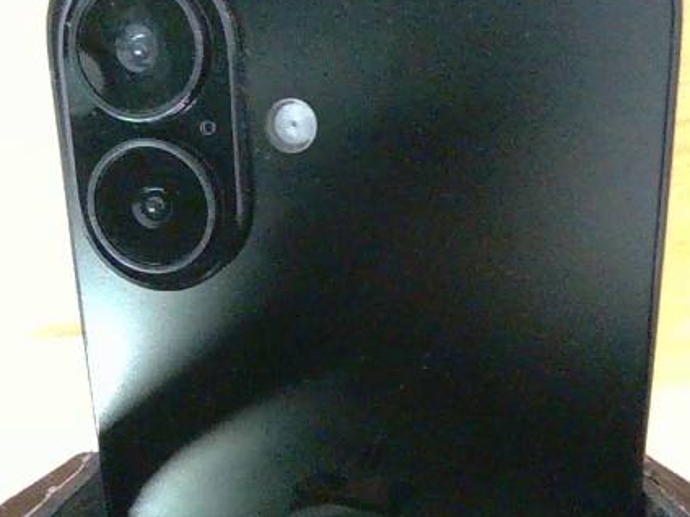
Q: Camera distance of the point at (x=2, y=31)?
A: 0.317 meters.
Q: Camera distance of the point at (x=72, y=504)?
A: 0.075 meters.
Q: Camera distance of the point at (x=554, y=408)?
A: 0.074 meters.
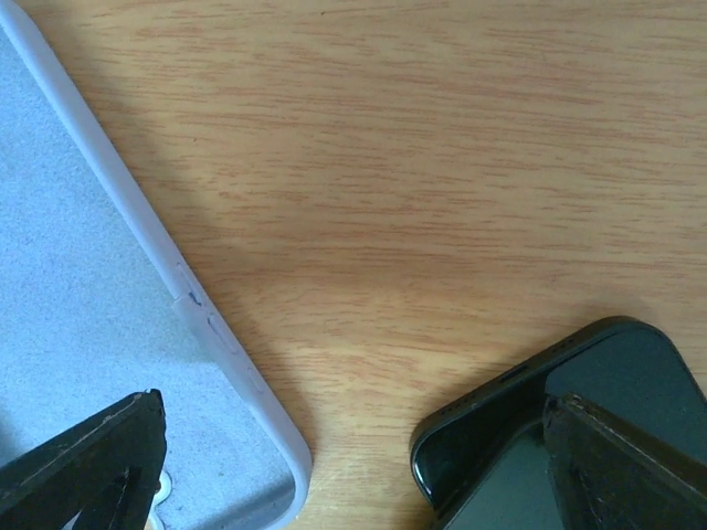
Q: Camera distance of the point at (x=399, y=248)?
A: 0.109 meters.
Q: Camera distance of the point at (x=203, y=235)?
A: 0.111 meters.
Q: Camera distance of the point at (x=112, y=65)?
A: 0.106 meters.
